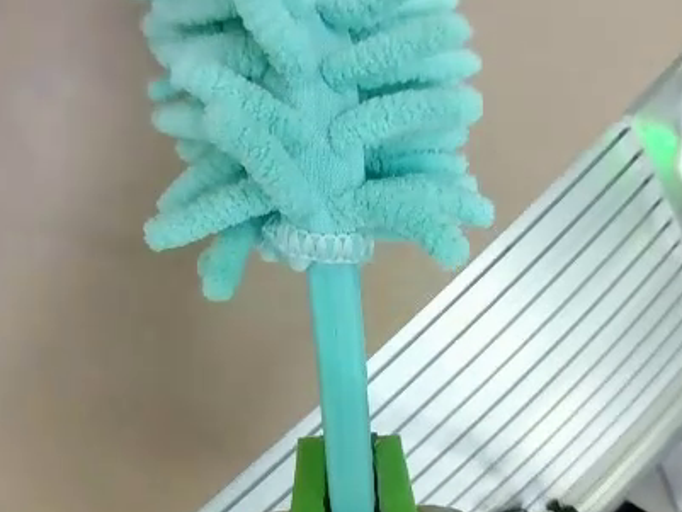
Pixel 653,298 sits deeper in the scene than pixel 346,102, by 0.515 m.
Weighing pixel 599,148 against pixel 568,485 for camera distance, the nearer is pixel 599,148.
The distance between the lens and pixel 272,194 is 0.099 m.
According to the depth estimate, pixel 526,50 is 0.331 m from the camera.
